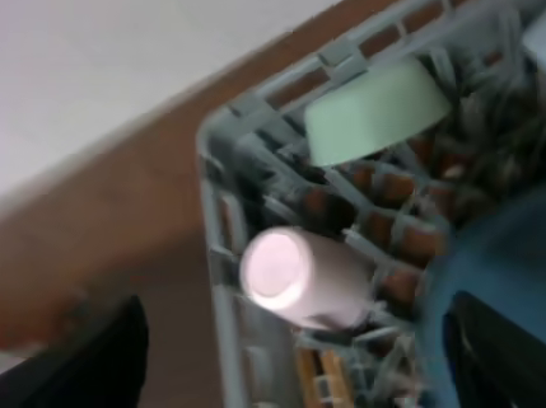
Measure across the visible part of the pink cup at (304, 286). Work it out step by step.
True span ≈ 6.2 cm
Endpoints: (293, 322), (321, 236)
Span in pixels = √((321 − 293)² + (322 − 236)²) = 90 px
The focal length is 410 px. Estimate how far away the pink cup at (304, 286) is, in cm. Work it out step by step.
Distance = focal length × true span ÷ span in pixels = 410 × 6.2 ÷ 90 = 28.2 cm
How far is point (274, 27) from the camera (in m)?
0.526
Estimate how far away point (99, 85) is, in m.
0.557
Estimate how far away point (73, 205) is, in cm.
62.7
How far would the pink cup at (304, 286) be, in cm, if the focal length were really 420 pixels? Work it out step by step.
Distance = focal length × true span ÷ span in pixels = 420 × 6.2 ÷ 90 = 28.9 cm
